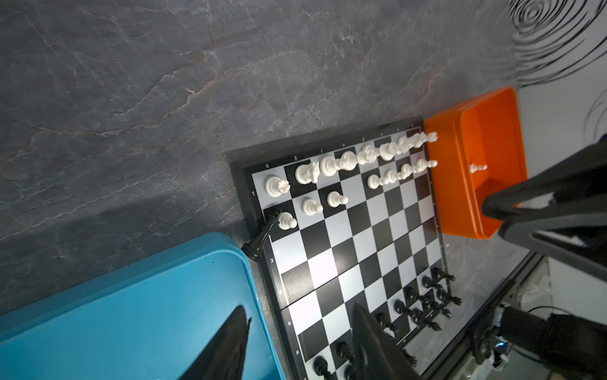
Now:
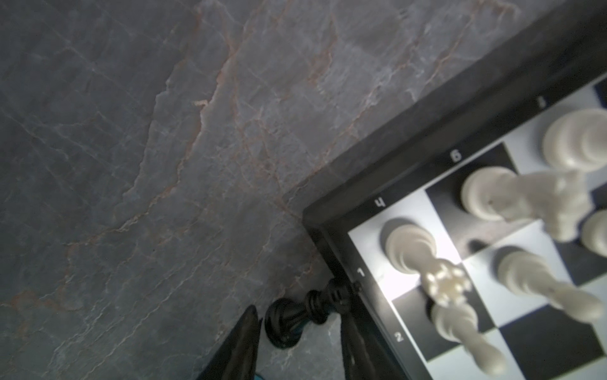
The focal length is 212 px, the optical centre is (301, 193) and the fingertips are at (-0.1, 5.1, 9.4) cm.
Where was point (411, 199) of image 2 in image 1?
[278, 168]
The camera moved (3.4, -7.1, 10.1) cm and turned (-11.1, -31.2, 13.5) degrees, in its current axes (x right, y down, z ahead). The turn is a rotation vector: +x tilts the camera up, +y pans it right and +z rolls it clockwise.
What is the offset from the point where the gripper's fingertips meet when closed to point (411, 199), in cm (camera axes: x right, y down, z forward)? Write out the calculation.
Same point in image 1: (278, 168)
Lens distortion: small
With the camera's turn undone = (278, 168) rotated by (11.1, 31.2, -13.5) degrees = (389, 112)
Shift in y = 112 - 199 = -87 px
Pixels from centre = 112 - 193 = -81 px
Depth = (focal length * move down - pixels from centre * move ahead) / shift = (212 * (-7.1) - (-81) * 10.1) / (-87) = (-1505.2 - (-818.1)) / (-87) = -687.1 / (-87) = 7.9 cm
Right of the camera = (x - centre x) * depth / focal length = (411 - 301) * 7.9 / 212 = 4.1 cm
Down from the camera = (y - centre y) * depth / focal length = (199 - 193) * 7.9 / 212 = 0.2 cm
From the fingertips = (right, down, depth) - fingertips = (4.1, 0.2, 7.9) - (-0.1, 5.1, 9.4) = (4.2, -4.9, -1.5) cm
Is that point where the fingertips would close? no
